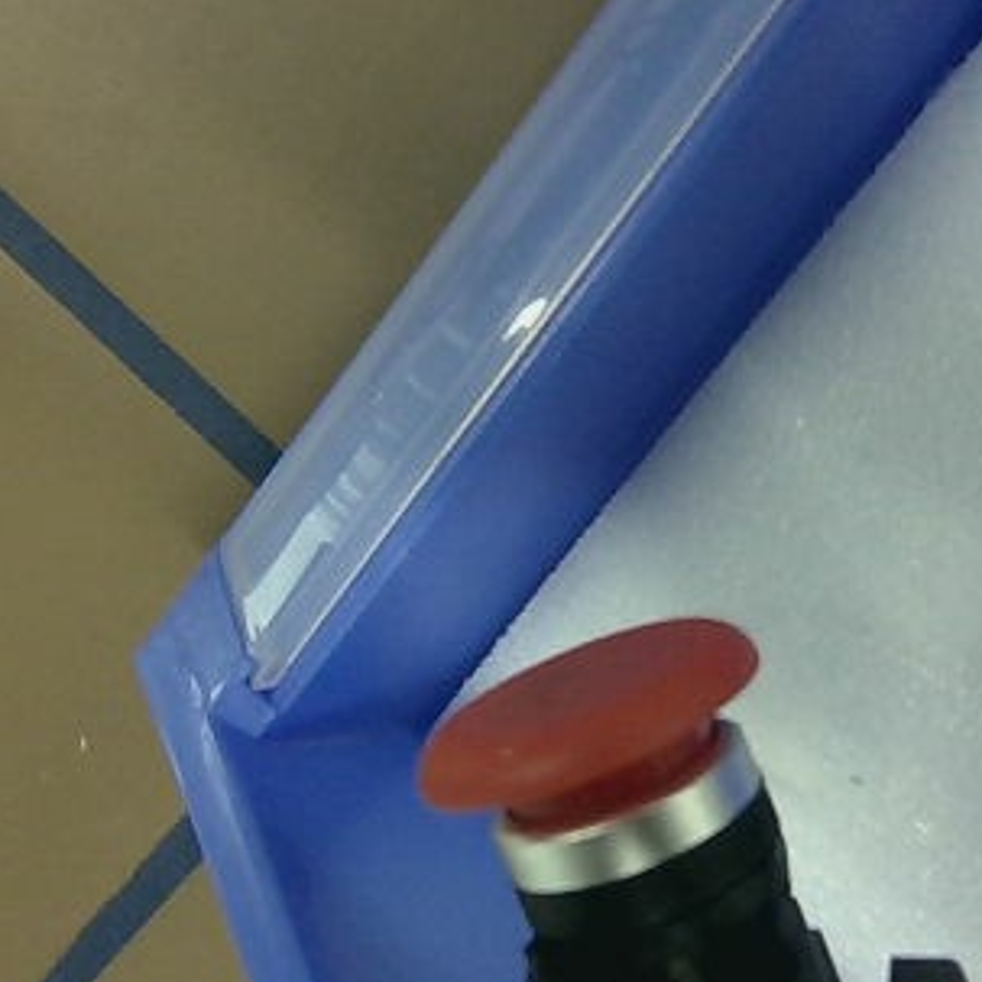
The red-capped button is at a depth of 6 inches.
